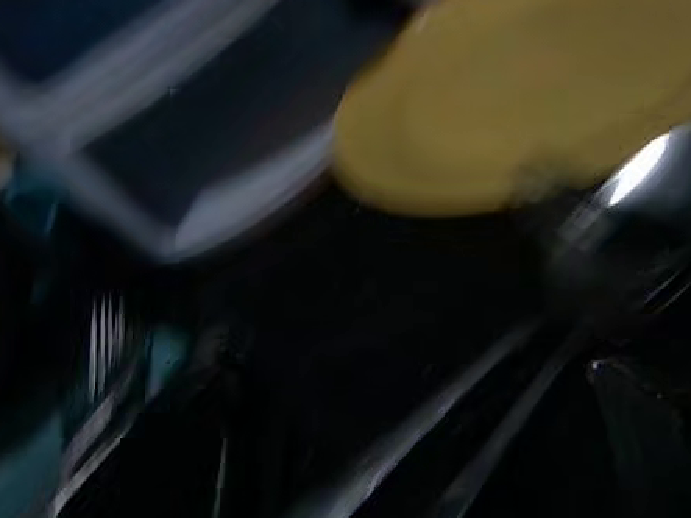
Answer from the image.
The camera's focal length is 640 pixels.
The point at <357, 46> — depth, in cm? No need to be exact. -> The camera is 37 cm from the point at <357, 46>.
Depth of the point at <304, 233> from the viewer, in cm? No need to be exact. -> Roughly 33 cm.
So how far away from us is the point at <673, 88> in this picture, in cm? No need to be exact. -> It's roughly 26 cm from the lens.
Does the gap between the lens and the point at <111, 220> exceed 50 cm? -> no
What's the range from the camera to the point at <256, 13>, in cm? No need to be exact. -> Somewhere near 33 cm.
